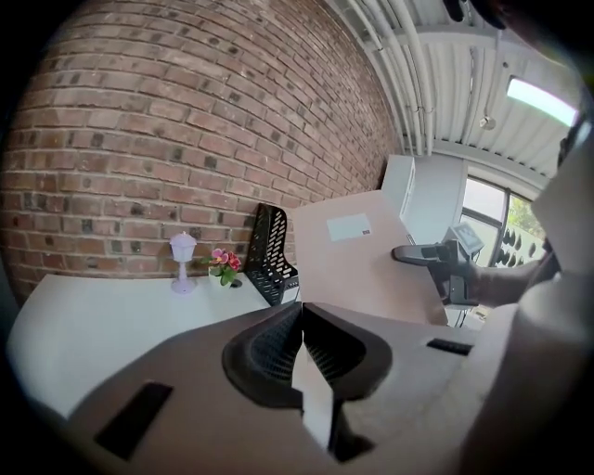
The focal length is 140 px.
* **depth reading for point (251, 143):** 16.7 inches
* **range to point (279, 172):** 21.5 inches
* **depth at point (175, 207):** 13.3 inches
